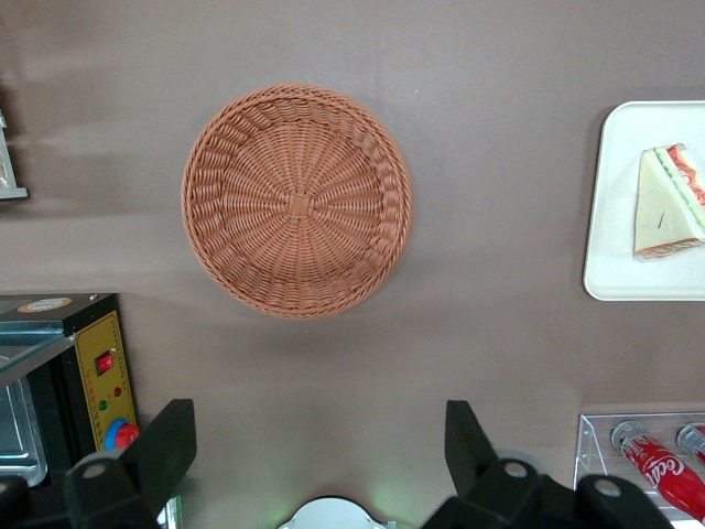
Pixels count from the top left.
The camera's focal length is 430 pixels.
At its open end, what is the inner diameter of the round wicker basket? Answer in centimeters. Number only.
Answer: 27
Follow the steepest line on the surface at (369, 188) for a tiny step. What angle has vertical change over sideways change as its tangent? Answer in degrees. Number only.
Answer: 5
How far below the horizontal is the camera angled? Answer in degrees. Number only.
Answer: 77
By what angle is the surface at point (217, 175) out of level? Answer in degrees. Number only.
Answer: 50
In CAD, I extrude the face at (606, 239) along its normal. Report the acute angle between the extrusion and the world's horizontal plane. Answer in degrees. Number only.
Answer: 90
